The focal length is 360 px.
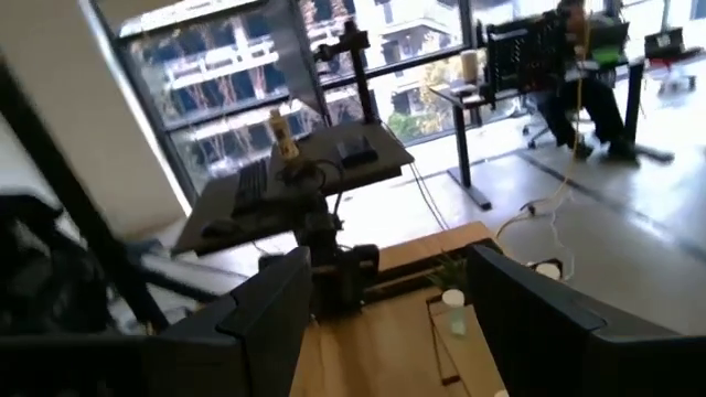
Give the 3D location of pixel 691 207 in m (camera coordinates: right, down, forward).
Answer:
(1.891, 0.046, 2.024)

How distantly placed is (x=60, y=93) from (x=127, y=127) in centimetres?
52.1

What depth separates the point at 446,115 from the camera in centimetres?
376.4

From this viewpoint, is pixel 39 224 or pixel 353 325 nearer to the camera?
pixel 353 325

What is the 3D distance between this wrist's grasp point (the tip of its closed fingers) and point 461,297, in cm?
37.5

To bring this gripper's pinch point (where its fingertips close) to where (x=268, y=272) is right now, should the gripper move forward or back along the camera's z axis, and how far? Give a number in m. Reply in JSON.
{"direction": "back", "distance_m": 0.024}

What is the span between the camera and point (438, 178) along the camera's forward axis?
311.5cm

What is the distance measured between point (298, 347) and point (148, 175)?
148.02 inches

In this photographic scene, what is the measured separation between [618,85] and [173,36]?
3750 mm

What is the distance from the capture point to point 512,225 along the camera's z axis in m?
2.272

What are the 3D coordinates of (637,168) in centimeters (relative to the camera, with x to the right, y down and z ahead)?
(196.9, -22.5, 251.8)

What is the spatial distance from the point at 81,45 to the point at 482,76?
3097 millimetres

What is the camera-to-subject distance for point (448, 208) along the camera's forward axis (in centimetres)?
263.9

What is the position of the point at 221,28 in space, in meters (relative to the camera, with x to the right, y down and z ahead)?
(-1.218, -1.506, 3.115)

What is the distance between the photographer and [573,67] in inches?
89.04

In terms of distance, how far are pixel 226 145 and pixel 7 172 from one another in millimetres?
1641

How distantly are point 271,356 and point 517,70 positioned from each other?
2.394 metres

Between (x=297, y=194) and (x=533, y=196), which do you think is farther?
(x=533, y=196)

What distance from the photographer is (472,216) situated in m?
2.478

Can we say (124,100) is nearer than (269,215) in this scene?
No

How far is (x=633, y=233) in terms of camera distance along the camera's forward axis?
195.4cm

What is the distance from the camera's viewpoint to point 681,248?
5.853ft

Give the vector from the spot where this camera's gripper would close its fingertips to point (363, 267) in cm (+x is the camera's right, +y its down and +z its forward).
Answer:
(-0.5, 9.0, 46.8)

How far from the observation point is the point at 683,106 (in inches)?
125.78

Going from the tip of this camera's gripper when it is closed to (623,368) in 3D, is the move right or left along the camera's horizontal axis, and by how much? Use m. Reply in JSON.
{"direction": "right", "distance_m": 0.028}

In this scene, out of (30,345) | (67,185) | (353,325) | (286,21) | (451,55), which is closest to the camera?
(30,345)

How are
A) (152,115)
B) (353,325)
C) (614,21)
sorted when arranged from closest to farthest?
(353,325) → (614,21) → (152,115)
